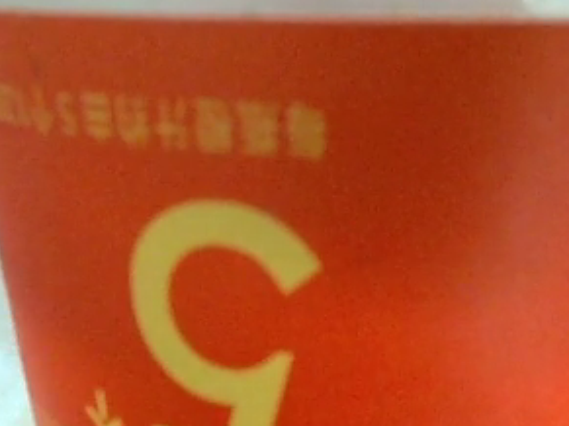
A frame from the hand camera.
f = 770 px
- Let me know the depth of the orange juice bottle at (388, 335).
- About 0.041 m.
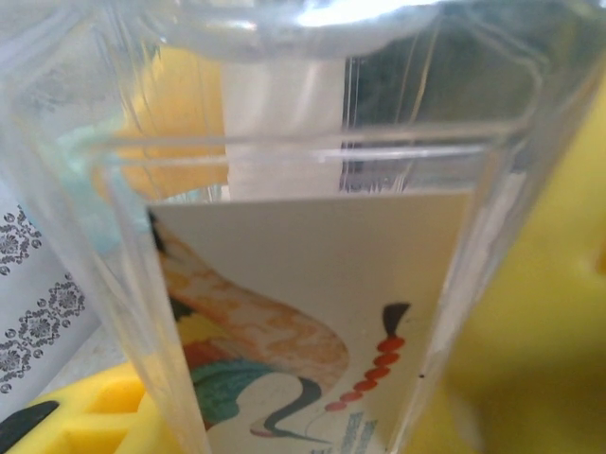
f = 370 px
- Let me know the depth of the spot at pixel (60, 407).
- About 0.062 m.
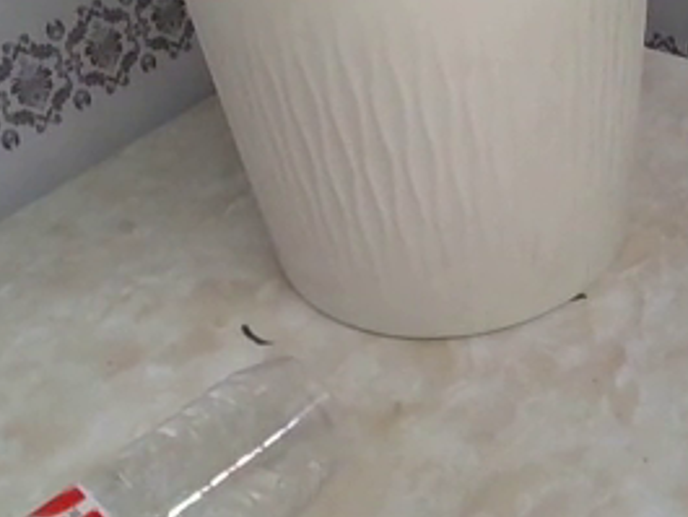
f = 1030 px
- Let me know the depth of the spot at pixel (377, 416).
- About 0.524 m.
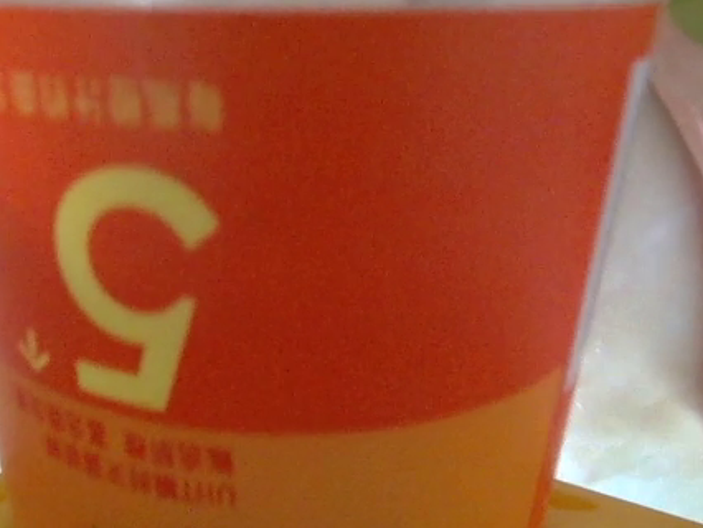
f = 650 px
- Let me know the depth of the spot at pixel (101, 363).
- About 0.045 m.
